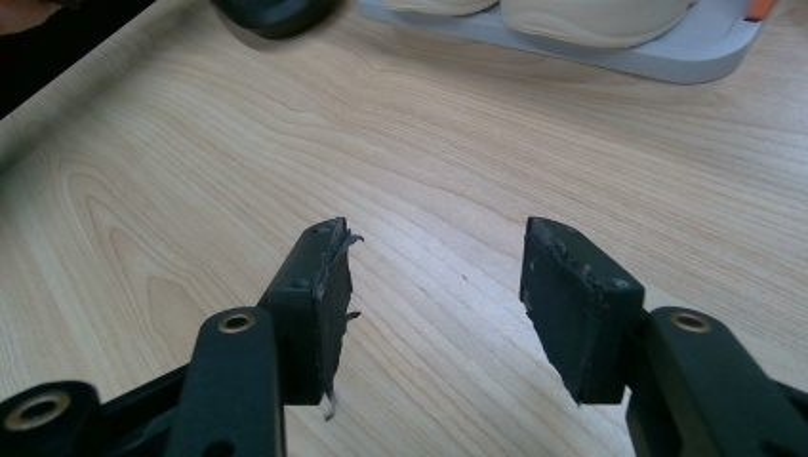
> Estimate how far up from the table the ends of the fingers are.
5.7 centimetres
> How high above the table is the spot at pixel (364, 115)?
0.0 centimetres
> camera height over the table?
15.4 centimetres
